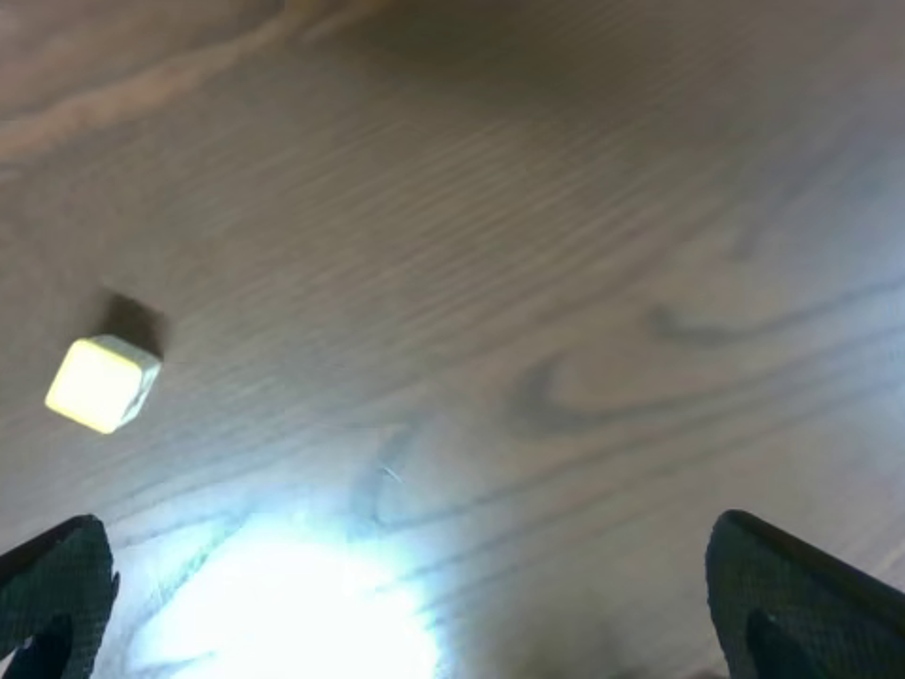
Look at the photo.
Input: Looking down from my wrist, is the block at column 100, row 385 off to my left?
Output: Yep
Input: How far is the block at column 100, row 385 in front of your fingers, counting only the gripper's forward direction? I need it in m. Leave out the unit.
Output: 0.145
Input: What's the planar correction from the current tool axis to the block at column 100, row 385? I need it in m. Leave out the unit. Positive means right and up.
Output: [-0.123, -0.050]
